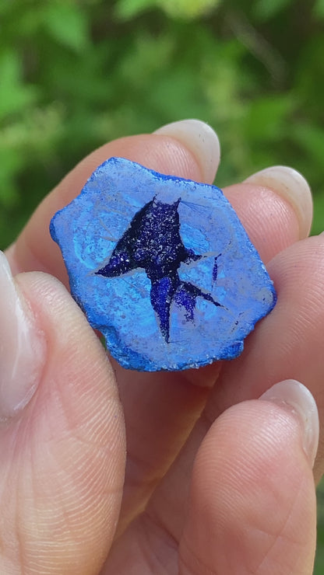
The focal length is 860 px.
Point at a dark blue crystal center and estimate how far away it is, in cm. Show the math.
Position in the image: (158, 259)
Endpoints: (139, 210), (188, 320)
Span in the image = sqrt((188 - 139)**2 + (320 - 210)**2) = 120 px
Physical span ~ 1.5 cm
Distance from the camera = focal length * physical span / span in the image = 860 * 1.5 / 120 = 10.8 cm
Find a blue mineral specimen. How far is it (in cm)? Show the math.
Position in the image: (162, 268)
Endpoints: (82, 189), (241, 349)
Span in the image = sqrt((241 - 82)**2 + (349 - 189)**2) = 226 px
Physical span ~ 2.7 cm
Distance from the camera = focal length * physical span / span in the image = 860 * 2.7 / 226 = 10.3 cm
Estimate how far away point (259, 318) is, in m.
0.10
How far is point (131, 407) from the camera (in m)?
0.12
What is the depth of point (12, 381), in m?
0.09
